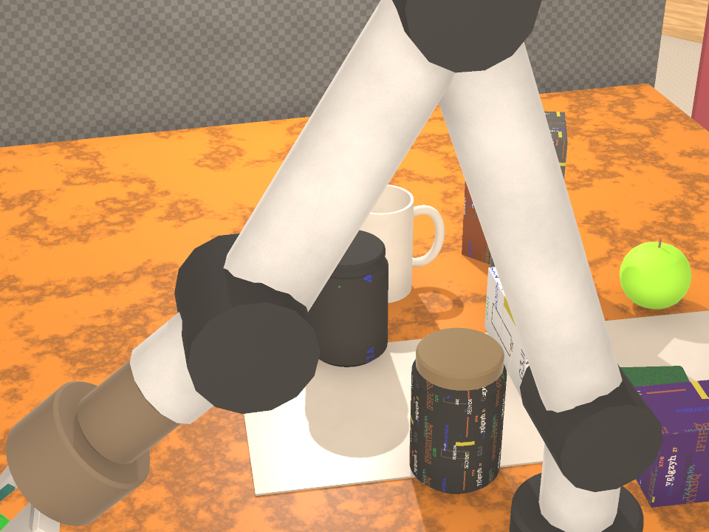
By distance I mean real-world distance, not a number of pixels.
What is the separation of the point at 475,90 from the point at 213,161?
35.55 inches

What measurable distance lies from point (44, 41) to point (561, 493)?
983mm

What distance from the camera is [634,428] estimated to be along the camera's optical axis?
825 millimetres

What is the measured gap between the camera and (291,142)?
1.599 meters

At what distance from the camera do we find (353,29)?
162.5 cm

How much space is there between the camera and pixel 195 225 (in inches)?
54.77

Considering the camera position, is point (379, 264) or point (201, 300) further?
point (379, 264)

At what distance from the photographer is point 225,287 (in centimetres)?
67.9

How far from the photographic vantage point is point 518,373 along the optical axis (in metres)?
1.089

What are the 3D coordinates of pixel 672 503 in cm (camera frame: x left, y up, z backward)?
(-26.3, -19.7, -96.3)

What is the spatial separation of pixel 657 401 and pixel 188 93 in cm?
88.4

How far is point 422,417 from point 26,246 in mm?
610

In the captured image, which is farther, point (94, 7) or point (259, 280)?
point (94, 7)

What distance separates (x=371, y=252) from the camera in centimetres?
109.6

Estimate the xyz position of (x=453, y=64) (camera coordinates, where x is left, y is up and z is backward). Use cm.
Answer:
(-5.5, 11.3, -65.5)

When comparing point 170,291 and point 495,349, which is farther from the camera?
point 170,291

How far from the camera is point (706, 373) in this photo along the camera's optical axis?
1.123 m
